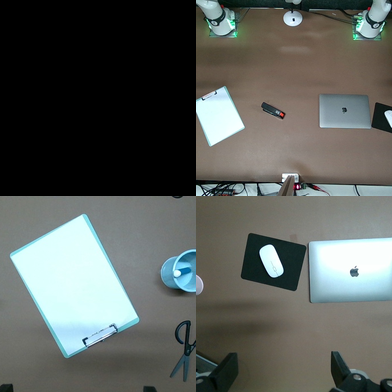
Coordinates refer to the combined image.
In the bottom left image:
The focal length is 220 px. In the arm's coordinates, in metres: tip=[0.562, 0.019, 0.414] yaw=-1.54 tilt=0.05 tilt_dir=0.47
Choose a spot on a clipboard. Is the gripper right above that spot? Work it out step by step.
Clipboard: pixel (73, 285)
Spot straight below the gripper: (92, 322)
Offset right in the picture: about -0.048 m
Offset up in the picture: about 0.097 m
Picture right, in the arm's axes = (cos(yaw), sin(yaw)) = (cos(-1.54), sin(-1.54)) = (0.031, -1.000)
Picture up, in the arm's axes = (-sin(yaw), cos(yaw)) = (1.000, 0.031)
Move = offset right * picture right + offset up * picture up = -0.048 * (0.031, -1.000) + 0.097 * (1.000, 0.031) = (0.096, 0.051) m
New position = tip + move = (0.562, 0.019) + (0.096, 0.051) = (0.658, 0.070) m
Distance to move = sqrt(0.096^2 + 0.051^2) = 0.109 m
Lined up (within 0.02 m)? 0.109 >= 0.02, so no
